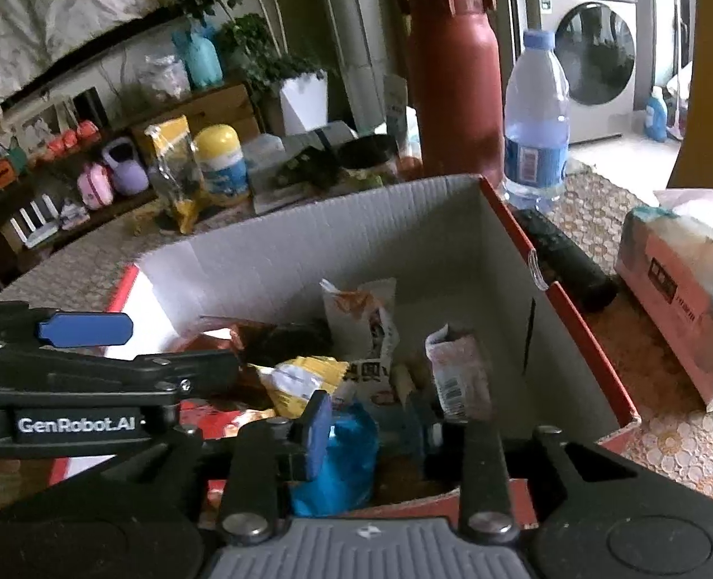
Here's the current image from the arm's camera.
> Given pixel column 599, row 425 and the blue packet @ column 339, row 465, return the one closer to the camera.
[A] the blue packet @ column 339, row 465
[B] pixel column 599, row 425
[B] pixel column 599, row 425
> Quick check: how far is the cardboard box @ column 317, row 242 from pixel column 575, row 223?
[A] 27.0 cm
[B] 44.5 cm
[A] 27.0 cm
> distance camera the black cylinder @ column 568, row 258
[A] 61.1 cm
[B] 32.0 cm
[B] 32.0 cm
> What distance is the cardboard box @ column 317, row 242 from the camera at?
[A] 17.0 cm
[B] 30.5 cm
[B] 30.5 cm
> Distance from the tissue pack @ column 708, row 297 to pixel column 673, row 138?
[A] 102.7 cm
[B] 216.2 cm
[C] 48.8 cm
[B] 216.2 cm
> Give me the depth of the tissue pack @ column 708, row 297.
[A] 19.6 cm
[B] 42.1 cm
[A] 19.6 cm
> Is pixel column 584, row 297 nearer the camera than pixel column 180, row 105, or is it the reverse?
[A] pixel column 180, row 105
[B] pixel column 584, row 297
[B] pixel column 584, row 297
